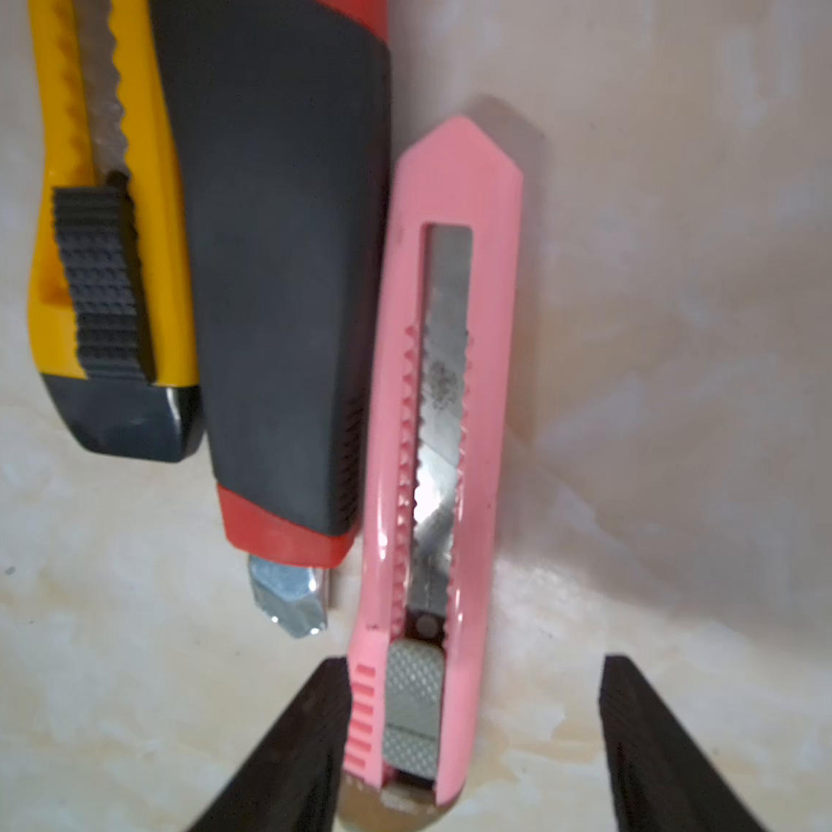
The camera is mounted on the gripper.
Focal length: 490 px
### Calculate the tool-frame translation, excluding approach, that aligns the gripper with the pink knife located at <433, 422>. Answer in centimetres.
The sideways and vertical offset from the gripper's axis to the pink knife located at <433, 422> is 0.9 centimetres left and 4.2 centimetres up.

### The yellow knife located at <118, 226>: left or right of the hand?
Left!

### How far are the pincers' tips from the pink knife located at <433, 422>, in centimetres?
Around 5.1 centimetres to the pink knife located at <433, 422>.

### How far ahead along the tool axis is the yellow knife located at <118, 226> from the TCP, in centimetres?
That'd be 3.1 centimetres.

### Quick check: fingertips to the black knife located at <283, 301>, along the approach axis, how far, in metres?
0.027 metres from the fingertips.

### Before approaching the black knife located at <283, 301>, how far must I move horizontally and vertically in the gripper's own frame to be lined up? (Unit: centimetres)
Aligning the claw with the black knife located at <283, 301> in the end effector's frame takes 3.6 centimetres left and 6.5 centimetres up.

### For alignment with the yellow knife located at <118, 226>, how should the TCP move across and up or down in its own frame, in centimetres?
To center the yellow knife located at <118, 226> on the tool axis, the gripper moves 6.6 centimetres left and 7.7 centimetres up.

